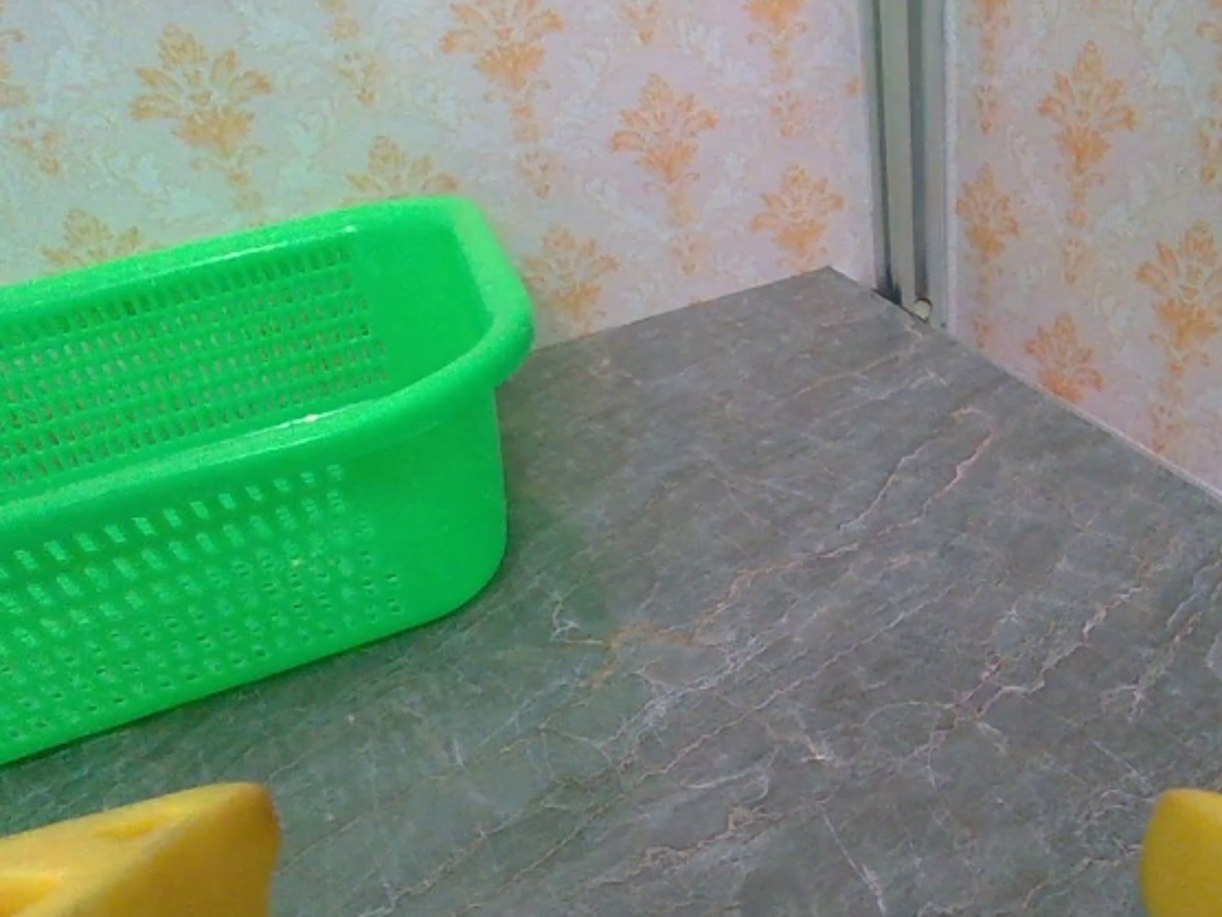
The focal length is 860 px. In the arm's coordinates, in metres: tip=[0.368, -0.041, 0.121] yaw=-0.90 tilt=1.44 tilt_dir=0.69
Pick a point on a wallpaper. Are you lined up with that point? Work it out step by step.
Wallpaper: pixel (1177, 191)
Spot straight below the gripper: below the picture
Offset right in the picture ≈ 0.187 m
Offset up in the picture ≈ 0.302 m
Picture right, in the arm's axes = (cos(yaw), sin(yaw)) = (cos(-0.90), sin(-0.90)) = (0.622, -0.783)
Picture up, in the arm's axes = (-sin(yaw), cos(yaw)) = (0.783, 0.622)
Move = offset right × picture right + offset up × picture up = 0.187 × (0.622, -0.783) + 0.302 × (0.783, 0.622) = (0.353, 0.041) m
New position = tip + move = (0.368, -0.041) + (0.353, 0.041) = (0.721, 0.000) m
Length of the move = √(0.353² + 0.041²) = 0.355 m
Lined up (within 0.02 m)? 0.355 ≥ 0.02, so no
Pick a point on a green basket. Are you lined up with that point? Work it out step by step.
Green basket: pixel (251, 455)
Spot straight below the gripper: below the picture
Offset right in the picture ≈ -0.119 m
Offset up in the picture ≈ 0.129 m
Picture right, in the arm's axes = (cos(yaw), sin(yaw)) = (cos(-0.90), sin(-0.90)) = (0.622, -0.783)
Picture up, in the arm's axes = (-sin(yaw), cos(yaw)) = (0.783, 0.622)
Move = offset right × picture right + offset up × picture up = -0.119 × (0.622, -0.783) + 0.129 × (0.783, 0.622) = (0.027, 0.173) m
New position = tip + move = (0.368, -0.041) + (0.027, 0.173) = (0.395, 0.132) m
Length of the move = √(0.027² + 0.173²) = 0.175 m
Lined up (within 0.02 m)? 0.175 ≥ 0.02, so no
